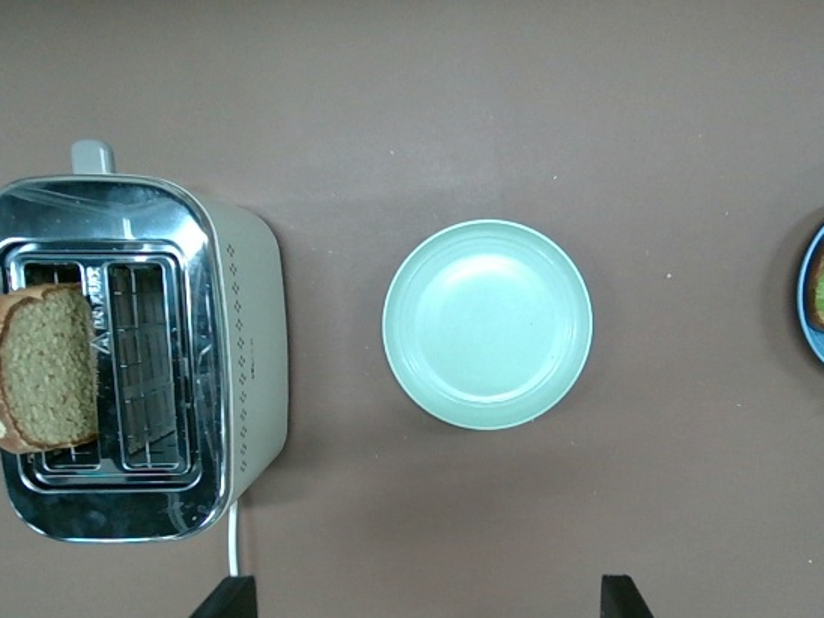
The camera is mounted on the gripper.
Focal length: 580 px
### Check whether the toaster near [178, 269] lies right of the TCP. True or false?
False

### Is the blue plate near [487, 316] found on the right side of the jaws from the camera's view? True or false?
True

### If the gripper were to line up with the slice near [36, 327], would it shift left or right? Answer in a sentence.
From the hand's current position, the slice near [36, 327] is to the left.

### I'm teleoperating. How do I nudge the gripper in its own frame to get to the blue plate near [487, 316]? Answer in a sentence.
The TCP reaches the blue plate near [487, 316] after a tool-frame translation of 1.1 in right, 3.0 in up and 16.2 in forward.

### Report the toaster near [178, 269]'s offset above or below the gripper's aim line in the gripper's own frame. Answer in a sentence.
The up/down offset of the toaster near [178, 269] from the tool axis, in the gripper's own frame, is 4.2 in up.

